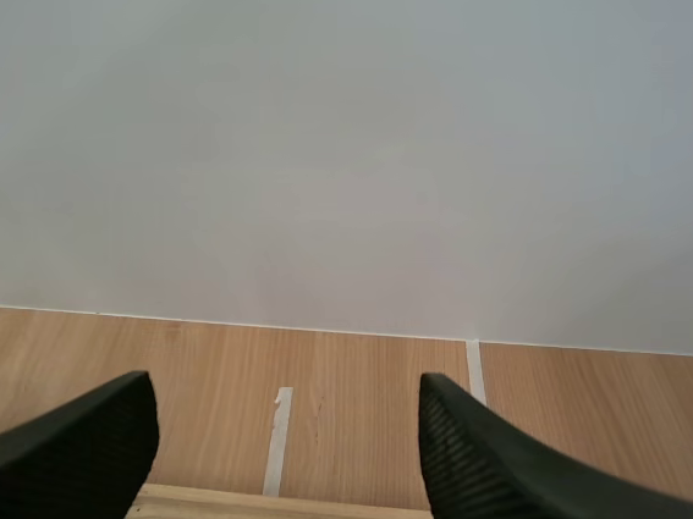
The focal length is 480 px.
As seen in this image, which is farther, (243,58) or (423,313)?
(423,313)

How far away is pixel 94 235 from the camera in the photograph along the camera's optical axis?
0.348 m

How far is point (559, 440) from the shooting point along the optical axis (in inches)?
14.83

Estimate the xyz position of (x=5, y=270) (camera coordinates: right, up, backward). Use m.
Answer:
(-0.289, -0.009, -0.393)

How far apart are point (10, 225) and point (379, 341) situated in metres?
0.309

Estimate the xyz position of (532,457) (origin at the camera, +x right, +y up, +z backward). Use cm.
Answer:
(2.8, -3.0, -7.2)

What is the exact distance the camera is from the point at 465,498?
0.267 feet

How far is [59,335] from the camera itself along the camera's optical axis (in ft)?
1.396

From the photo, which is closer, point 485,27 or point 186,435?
point 485,27

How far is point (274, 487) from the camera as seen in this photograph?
34.7 centimetres

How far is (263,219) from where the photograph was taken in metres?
0.322

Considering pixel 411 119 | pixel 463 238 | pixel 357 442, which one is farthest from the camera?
pixel 357 442

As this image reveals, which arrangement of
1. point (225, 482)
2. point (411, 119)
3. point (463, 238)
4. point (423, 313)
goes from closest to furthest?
point (411, 119)
point (463, 238)
point (225, 482)
point (423, 313)

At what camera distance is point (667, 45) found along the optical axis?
0.695 ft

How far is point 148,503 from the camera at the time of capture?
12.86 inches

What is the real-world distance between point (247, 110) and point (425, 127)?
0.096 m

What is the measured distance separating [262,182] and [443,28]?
138 mm

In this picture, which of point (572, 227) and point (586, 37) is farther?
point (572, 227)

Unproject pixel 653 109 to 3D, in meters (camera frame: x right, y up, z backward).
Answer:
(0.153, 0.075, -0.237)

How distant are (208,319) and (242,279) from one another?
8.2cm

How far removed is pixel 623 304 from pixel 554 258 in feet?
0.301

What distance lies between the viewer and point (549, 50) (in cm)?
21.7

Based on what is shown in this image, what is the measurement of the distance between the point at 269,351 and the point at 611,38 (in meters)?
0.335
